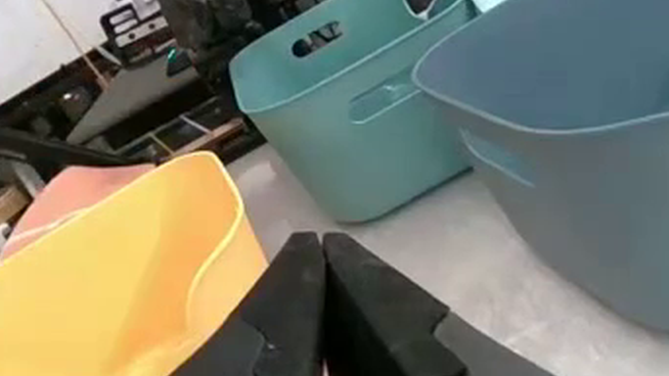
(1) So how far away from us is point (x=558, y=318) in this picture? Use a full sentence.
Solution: In camera coordinates, point (x=558, y=318) has a depth of 32.5 cm.
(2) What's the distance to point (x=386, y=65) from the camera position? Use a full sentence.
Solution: Relative to the camera, point (x=386, y=65) sits at a depth of 41.5 cm.
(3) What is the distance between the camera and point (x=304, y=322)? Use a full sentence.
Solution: The estimated depth of point (x=304, y=322) from the camera is 7.4 cm.
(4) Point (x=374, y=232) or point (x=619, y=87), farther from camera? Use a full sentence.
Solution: Of point (x=374, y=232) and point (x=619, y=87), the more distant from the viewpoint is point (x=374, y=232).
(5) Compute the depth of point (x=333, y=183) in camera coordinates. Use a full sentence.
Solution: The estimated depth of point (x=333, y=183) from the camera is 45.0 cm.
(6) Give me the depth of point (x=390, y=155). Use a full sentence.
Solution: The distance from the camera to point (x=390, y=155) is 44.5 cm.
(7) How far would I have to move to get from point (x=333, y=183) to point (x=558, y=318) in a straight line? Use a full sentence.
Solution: Going straight from point (x=333, y=183) to point (x=558, y=318) covers 17.9 cm.
